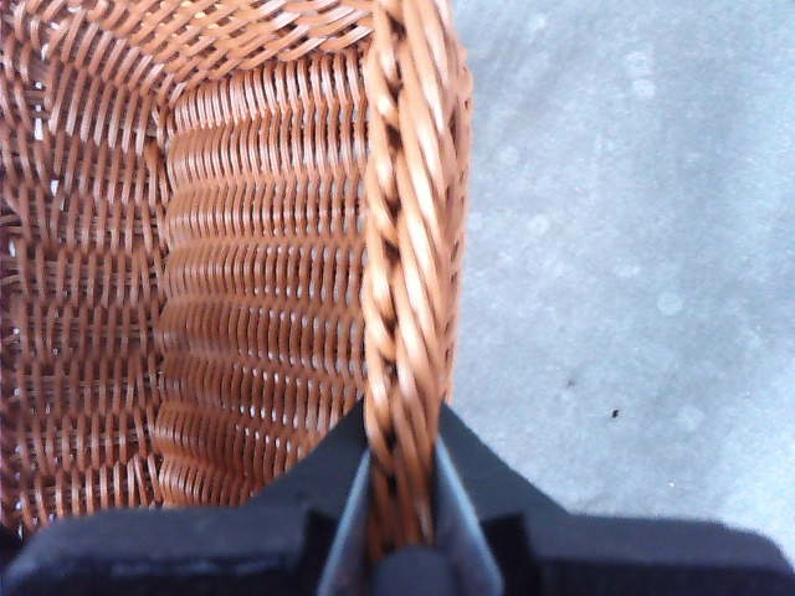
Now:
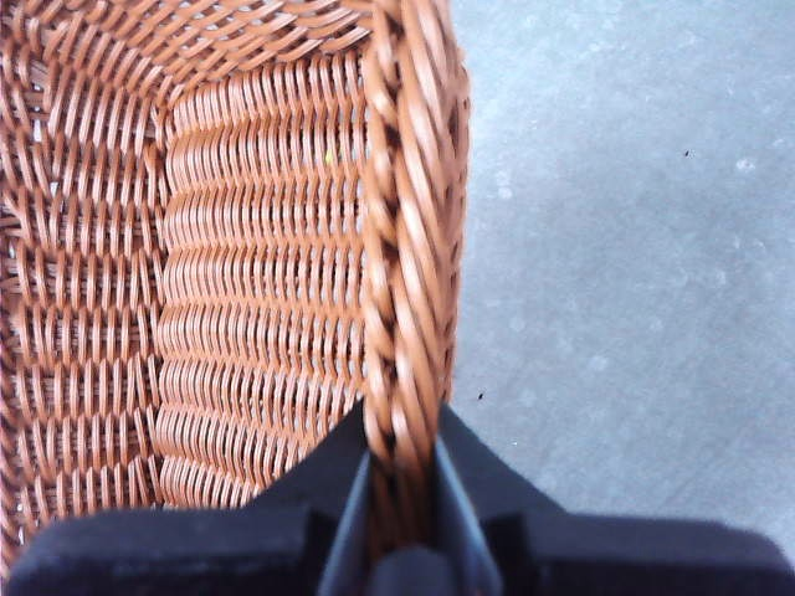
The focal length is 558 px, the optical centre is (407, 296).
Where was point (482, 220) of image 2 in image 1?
[608, 137]
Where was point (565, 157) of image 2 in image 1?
[747, 20]
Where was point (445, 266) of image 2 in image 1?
moved
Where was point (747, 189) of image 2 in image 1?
out of view
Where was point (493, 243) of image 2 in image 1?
[628, 175]
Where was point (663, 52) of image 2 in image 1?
out of view
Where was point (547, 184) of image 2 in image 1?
[716, 70]
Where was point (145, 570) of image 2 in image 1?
on the gripper
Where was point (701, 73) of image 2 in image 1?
out of view
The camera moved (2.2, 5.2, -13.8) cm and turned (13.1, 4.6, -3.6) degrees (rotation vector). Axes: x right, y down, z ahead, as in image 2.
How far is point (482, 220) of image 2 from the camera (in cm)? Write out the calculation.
In image 1: (608, 137)
Lens distortion: small
With the camera's turn undone = (608, 137) rotated by (-13.1, -4.6, 3.6) degrees = (558, 282)
Parallax in x = 558 - 482 = 76 px
Pixels from centre = 558 - 407 = 151 px
Depth = (focal length × move right - pixels from centre × move ahead) / parallax = (558 × 2.2 - 151 × (-13.8)) / 76 = (1227.6 - (-2083.8)) / 76 = 3311.4 / 76 = 43.6 cm
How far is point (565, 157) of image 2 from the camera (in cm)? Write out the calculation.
In image 1: (747, 20)
Lens distortion: small
With the camera's turn undone = (747, 20) rotated by (-13.1, -4.6, 3.6) degrees = (677, 190)
Parallax in x = 677 - 565 = 112 px
Pixels from centre = 677 - 407 = 270 px
Depth = (focal length × move right - pixels from centre × move ahead) / parallax = (558 × 2.2 - 270 × (-13.8)) / 112 = (1227.6 - (-3726)) / 112 = 4953.6 / 112 = 44.2 cm
